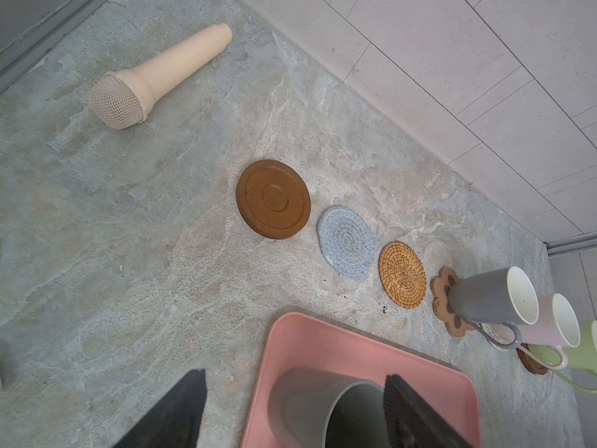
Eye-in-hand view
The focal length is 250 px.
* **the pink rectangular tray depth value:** 312 mm
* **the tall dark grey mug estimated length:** 134 mm
